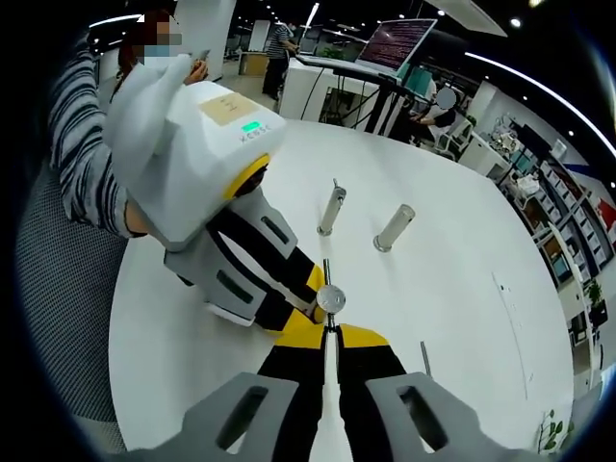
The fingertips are 5.1 cm off the table.
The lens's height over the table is 18.3 cm.
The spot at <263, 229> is 7.1 cm above the table.
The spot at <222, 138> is 15.1 cm above the table.
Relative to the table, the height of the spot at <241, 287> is 6.7 cm.
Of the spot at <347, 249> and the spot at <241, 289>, the spot at <347, 249> is lower.
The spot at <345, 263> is 0.0 cm above the table.
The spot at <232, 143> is 14.9 cm above the table.
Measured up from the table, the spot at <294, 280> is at 4.5 cm.
